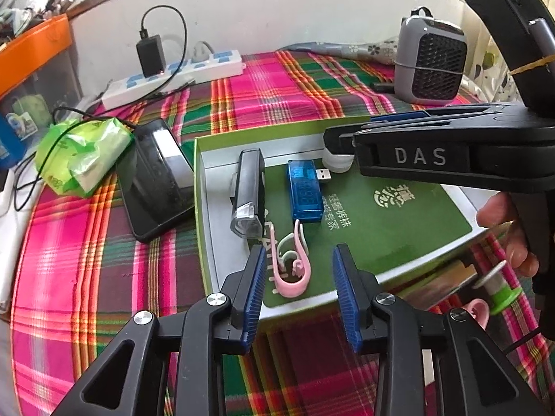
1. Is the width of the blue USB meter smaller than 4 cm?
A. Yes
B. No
A
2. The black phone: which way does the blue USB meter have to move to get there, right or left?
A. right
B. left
B
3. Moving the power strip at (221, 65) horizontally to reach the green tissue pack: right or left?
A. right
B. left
B
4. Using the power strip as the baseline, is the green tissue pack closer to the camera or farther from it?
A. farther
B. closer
B
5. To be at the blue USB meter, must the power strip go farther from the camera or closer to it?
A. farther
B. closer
B
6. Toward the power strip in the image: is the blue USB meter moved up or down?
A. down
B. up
B
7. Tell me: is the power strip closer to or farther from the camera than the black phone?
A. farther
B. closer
A
